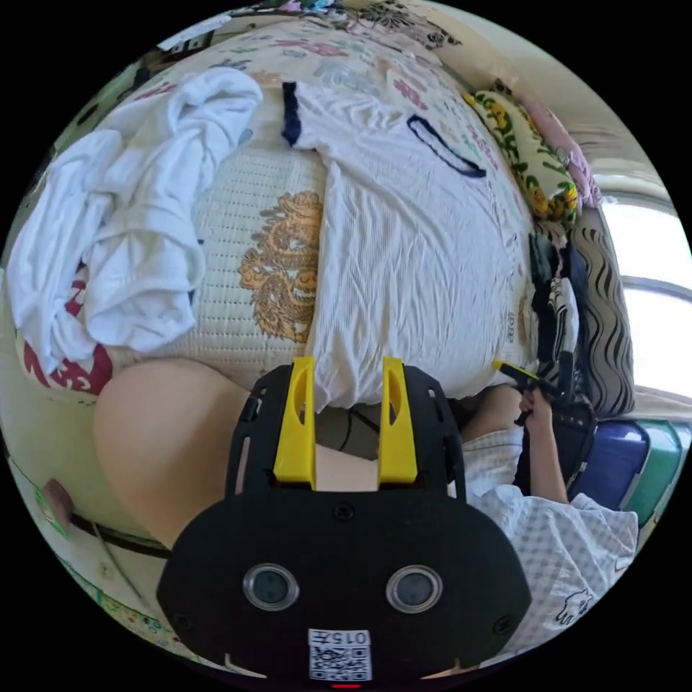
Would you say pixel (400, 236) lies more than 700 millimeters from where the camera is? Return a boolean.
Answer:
False
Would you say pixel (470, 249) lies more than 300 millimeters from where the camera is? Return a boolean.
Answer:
True
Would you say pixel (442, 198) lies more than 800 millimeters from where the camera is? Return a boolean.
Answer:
False
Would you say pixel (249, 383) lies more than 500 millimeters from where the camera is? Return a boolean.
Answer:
False
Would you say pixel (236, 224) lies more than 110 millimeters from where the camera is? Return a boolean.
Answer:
True
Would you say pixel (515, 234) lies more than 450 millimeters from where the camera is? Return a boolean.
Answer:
True
